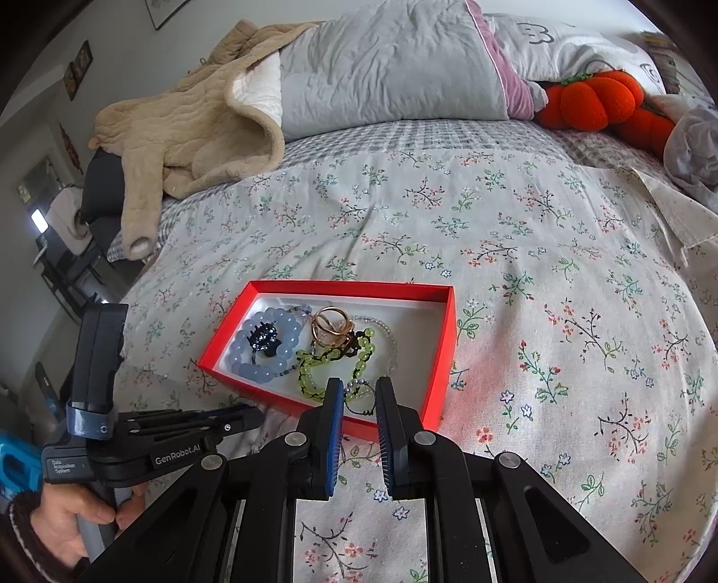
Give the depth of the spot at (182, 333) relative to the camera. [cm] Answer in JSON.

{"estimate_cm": 30.8}

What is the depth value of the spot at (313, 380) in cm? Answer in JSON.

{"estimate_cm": 17.5}

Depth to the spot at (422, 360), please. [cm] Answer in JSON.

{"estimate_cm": 15.8}

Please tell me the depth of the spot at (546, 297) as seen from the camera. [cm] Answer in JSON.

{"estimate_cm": 19.9}

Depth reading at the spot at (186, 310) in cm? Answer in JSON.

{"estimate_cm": 33.1}

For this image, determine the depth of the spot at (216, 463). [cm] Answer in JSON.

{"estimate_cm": 6.4}

